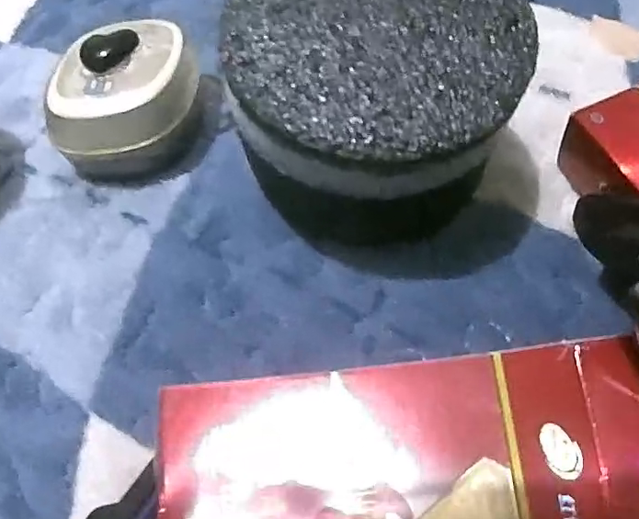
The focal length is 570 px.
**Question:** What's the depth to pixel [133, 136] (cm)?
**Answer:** ~16.0 centimetres

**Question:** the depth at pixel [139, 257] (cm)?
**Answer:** ~15.5 centimetres

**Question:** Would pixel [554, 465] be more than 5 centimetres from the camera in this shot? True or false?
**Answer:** true

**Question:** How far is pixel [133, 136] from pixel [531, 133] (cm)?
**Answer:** ~12.2 centimetres

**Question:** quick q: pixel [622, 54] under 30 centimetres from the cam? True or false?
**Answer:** true

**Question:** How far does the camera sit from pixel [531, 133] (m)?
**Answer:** ~0.172 metres

